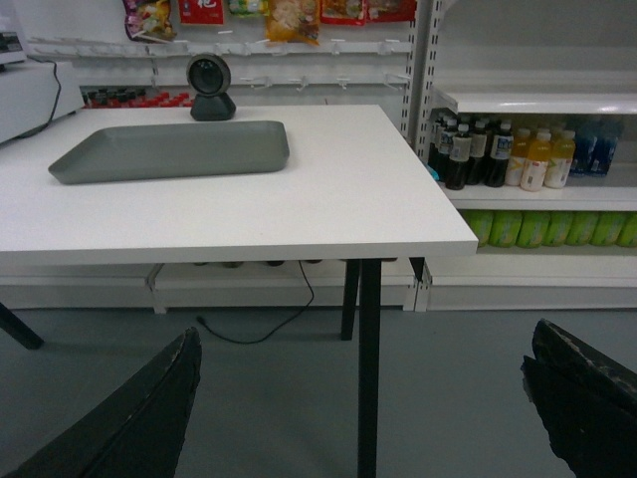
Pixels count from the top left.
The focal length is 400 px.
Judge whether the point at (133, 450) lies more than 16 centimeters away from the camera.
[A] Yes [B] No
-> [B]
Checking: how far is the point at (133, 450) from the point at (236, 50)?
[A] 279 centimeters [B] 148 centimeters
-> [B]
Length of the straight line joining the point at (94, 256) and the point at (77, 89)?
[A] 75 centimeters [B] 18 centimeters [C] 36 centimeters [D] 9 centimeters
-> [A]
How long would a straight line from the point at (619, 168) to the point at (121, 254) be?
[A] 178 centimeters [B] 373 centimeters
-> [A]
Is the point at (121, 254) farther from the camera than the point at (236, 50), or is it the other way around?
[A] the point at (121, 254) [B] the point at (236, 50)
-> [B]
